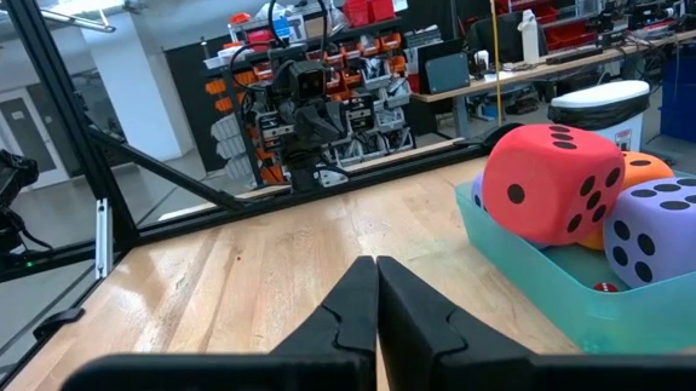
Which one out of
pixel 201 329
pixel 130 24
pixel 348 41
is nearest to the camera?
pixel 201 329

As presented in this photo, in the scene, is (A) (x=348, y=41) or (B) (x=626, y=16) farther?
(B) (x=626, y=16)

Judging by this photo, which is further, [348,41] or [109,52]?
[109,52]

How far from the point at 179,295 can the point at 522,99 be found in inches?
148.09

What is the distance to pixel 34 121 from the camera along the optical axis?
4202 millimetres

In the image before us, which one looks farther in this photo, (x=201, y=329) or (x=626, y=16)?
(x=626, y=16)

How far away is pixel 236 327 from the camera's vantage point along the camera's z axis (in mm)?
426

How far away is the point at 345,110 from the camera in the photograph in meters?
0.606

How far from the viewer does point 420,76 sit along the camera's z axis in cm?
271.4

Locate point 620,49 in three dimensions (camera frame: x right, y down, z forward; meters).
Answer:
(1.836, -0.987, 2.713)

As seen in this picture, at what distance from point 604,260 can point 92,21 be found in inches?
227.29

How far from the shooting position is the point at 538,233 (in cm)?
32.2

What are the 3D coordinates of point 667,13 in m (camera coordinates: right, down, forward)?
(2.461, -1.399, 3.126)

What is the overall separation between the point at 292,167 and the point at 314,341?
727mm

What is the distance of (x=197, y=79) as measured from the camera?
15.935ft

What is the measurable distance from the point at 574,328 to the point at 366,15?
261.3 cm

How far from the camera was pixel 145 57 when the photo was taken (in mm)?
4876

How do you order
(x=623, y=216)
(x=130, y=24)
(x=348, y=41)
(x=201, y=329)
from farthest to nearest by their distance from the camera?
(x=130, y=24) → (x=348, y=41) → (x=201, y=329) → (x=623, y=216)

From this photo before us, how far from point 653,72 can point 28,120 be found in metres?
6.068

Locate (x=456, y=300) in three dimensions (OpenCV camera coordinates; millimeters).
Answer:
(107, 104, 384)

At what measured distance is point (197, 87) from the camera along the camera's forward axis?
16.006ft

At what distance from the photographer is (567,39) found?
14.363 feet

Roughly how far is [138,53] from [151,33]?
0.311 m
